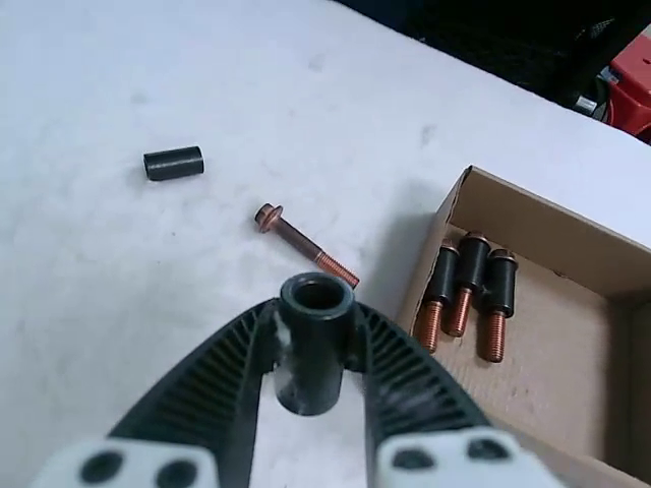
**Question:** Between the surface at 521,426 and the box wall seen at 549,218, how far is it?
**Answer:** 140 mm

**Question:** How far apart are the surface at 32,149 and the surface at 390,59 in real space, point to point?
**Answer:** 297 mm

**Question:** Find out if the surface at 390,59 is farther than 790 mm from the camera
**Answer:** no

